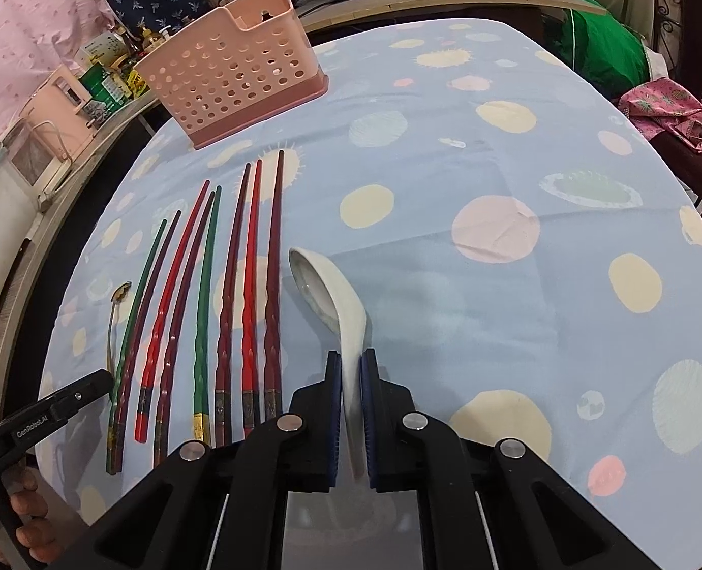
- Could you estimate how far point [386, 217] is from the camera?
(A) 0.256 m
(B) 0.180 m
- (B) 0.180 m
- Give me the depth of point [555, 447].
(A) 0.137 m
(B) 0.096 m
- (B) 0.096 m
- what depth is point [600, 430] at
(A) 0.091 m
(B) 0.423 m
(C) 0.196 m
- (A) 0.091 m
